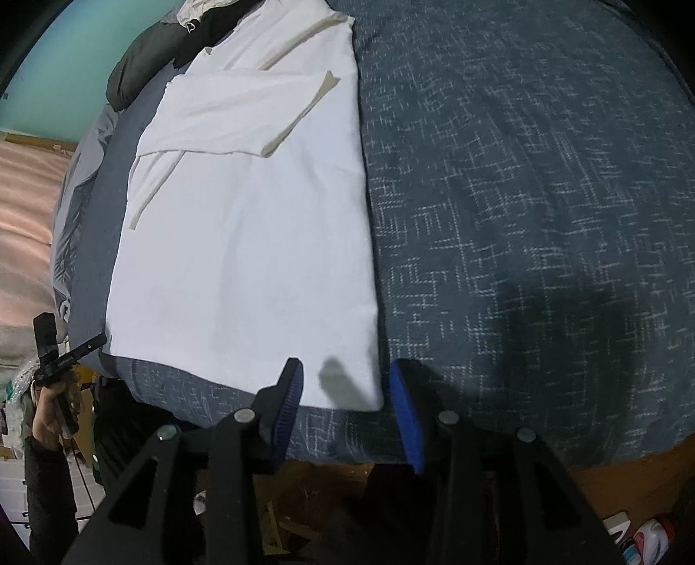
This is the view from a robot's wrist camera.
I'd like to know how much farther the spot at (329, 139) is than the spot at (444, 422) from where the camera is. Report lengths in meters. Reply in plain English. By about 0.088 m.
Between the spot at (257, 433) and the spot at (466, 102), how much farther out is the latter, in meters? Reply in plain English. The spot at (466, 102) is farther by 0.046 m.
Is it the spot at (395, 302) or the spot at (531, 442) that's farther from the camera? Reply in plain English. The farther one is the spot at (395, 302).
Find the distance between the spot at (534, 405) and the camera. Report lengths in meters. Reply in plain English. 0.084 m, roughly.
